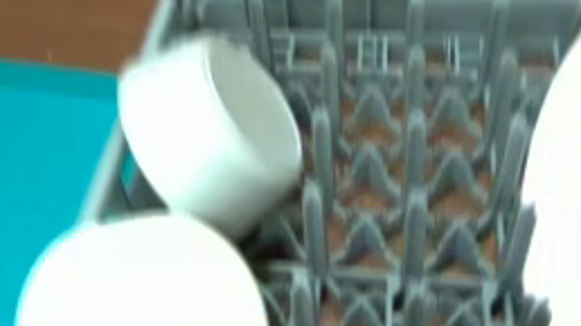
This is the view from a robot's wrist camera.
Is the distance from the camera to the spot at (x=145, y=127) greater than the distance to the spot at (x=37, y=97)?
Answer:
nope
In this picture, how far from the camera is the spot at (x=347, y=59)? In centimeters, please. No need to be exact.
Answer:
55 cm
Which one's further back, the spot at (x=438, y=10) or the spot at (x=383, y=297)?
Answer:
the spot at (x=438, y=10)
I'd like to know the distance between the spot at (x=37, y=97) and the spot at (x=438, y=10). In centimeters, please. No need to be exact.
Answer:
31 cm
Does the camera see the spot at (x=129, y=14) at a greater distance than the spot at (x=370, y=140)?
Answer:
yep
how far apart the spot at (x=145, y=127) and the spot at (x=129, y=14)
In centimeters, please. No need to be exact.
Answer:
29 cm
Now find how far the spot at (x=383, y=297) is from the spot at (x=370, y=140). In centimeters, please. No need to be exact.
Answer:
12 cm
